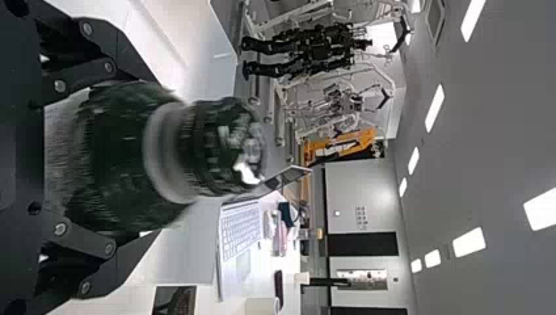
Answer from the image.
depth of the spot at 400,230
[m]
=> about 7.348 metres
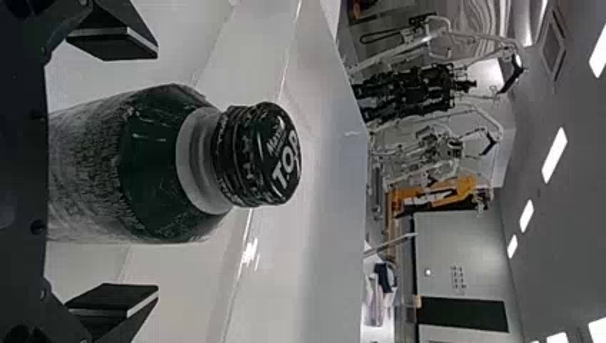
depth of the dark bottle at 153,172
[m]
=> about 0.104 metres
